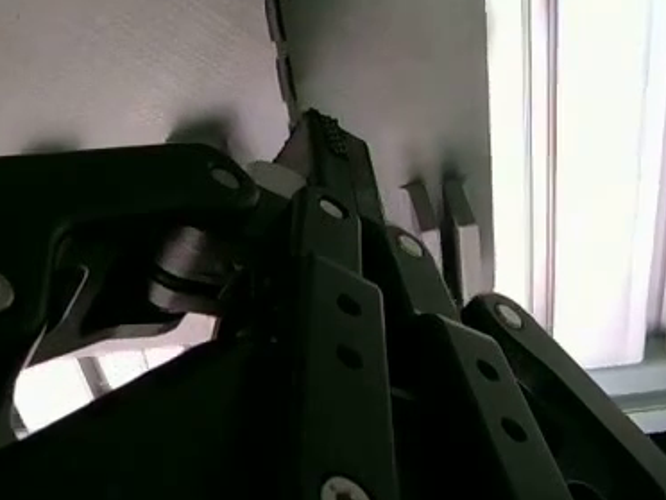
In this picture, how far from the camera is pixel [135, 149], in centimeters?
Close to 10.9 centimeters.
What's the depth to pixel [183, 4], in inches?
Close to 6.9 inches.
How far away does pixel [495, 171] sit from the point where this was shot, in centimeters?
Its depth is about 21.1 centimeters.
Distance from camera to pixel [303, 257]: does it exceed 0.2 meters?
No
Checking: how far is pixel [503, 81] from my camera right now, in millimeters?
Depth: 196 millimeters.
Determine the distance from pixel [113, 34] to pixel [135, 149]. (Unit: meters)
Just about 0.083 meters.
